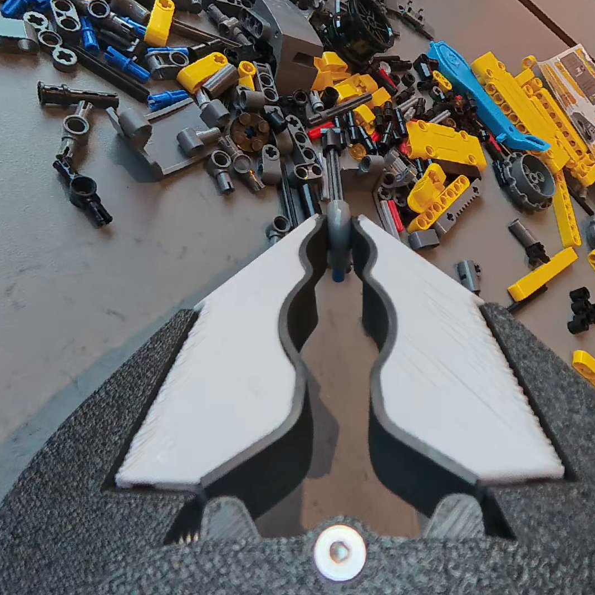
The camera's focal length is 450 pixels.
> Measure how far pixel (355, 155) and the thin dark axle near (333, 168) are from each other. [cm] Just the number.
2.3
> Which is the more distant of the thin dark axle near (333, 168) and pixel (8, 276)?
thin dark axle near (333, 168)
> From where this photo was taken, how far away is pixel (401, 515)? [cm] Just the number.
16.2
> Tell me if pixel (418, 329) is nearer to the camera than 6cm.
no
